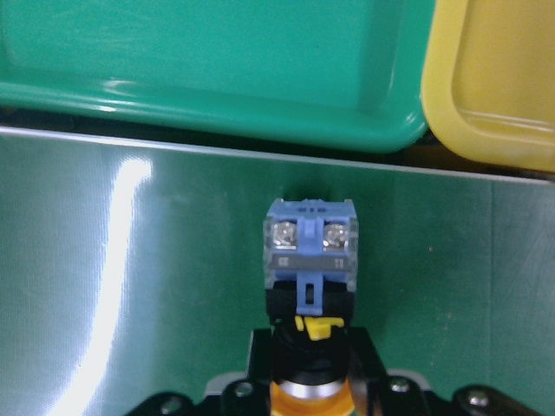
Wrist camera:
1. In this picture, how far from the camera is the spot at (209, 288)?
6.6 inches.
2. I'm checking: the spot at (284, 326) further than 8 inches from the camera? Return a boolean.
False
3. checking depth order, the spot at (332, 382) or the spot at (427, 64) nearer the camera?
The spot at (332, 382).
